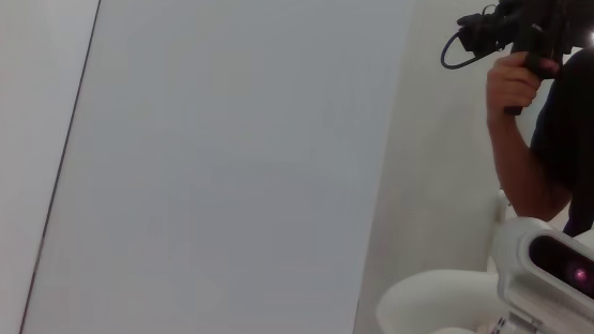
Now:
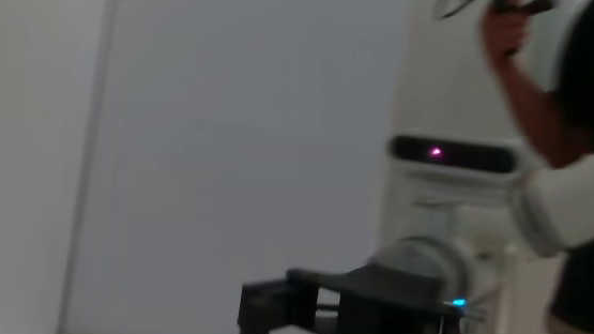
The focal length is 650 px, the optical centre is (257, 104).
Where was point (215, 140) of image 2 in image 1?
[187, 171]
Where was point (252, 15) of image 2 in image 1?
[237, 43]
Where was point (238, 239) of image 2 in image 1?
[202, 278]
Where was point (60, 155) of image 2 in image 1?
[19, 173]
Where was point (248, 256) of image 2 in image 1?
[212, 297]
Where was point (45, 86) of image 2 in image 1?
[11, 97]
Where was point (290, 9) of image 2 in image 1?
[278, 40]
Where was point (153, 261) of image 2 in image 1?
[109, 296]
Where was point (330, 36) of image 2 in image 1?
[316, 72]
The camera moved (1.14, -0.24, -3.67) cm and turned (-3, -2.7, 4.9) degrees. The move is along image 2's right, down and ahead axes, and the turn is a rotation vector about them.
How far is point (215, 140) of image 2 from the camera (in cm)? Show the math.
Same point in image 1: (187, 171)
Lens distortion: small
Corrected for the turn = (187, 171) rotated by (3, 2.7, -4.9) degrees = (223, 141)
Parallax in x = 223 − 215 = 8 px, too small to triangulate
Depth ≈ 80.5 cm
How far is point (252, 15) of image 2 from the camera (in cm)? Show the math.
Same point in image 1: (237, 43)
Lens distortion: small
Corrected for the turn = (237, 43) rotated by (3, 2.7, -4.9) degrees = (261, 9)
Parallax in x = 261 − 252 = 9 px, too small to triangulate
Depth ≈ 80.8 cm
